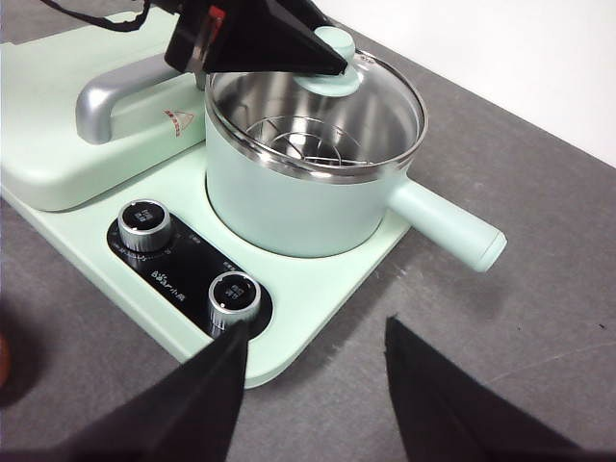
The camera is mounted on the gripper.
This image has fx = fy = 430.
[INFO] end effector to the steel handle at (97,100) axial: 20.2 centimeters.
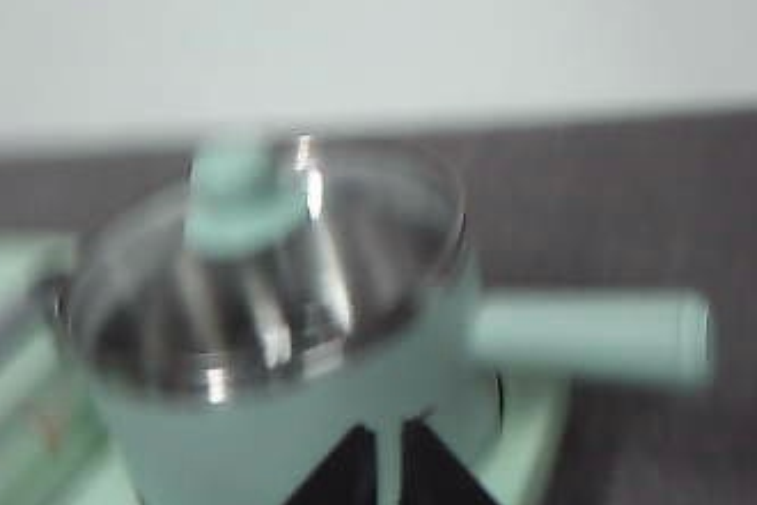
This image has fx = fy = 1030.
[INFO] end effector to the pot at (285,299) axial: 20.9 centimeters.
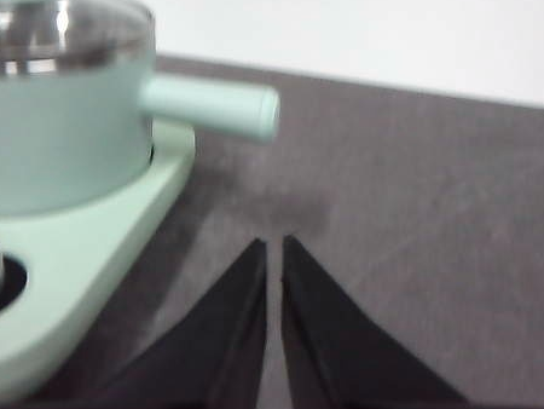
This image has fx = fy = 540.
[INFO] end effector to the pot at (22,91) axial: 15.4 centimeters.
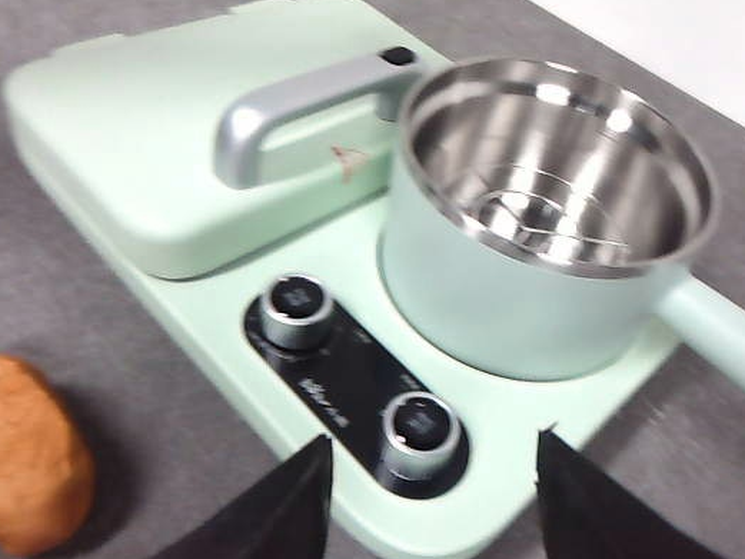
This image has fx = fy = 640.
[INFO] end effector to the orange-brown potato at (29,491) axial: 11.1 centimeters.
